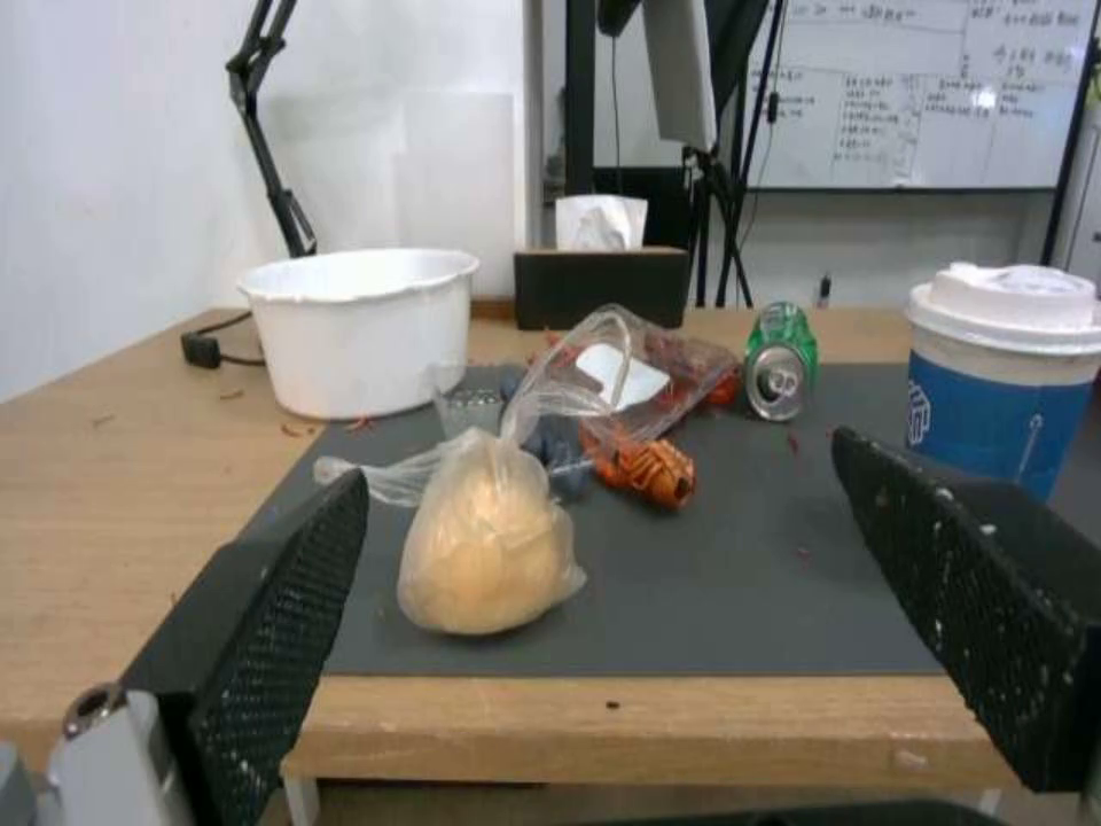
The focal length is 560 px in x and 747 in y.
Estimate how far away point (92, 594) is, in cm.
32.2
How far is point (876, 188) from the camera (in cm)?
244.5
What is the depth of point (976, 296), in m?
0.271
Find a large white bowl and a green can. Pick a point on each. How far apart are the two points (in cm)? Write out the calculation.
Large white bowl: at (353, 325), depth ≈ 46.9 cm
Green can: at (781, 348), depth ≈ 48.4 cm
Difference across the image ≈ 36.6 cm
Depth difference = 48.4 - 46.9 = 1.5 cm
Straight-line distance = √(difference across the image² + depth difference²) = √(36.6² + 1.5²) = 36.6 cm
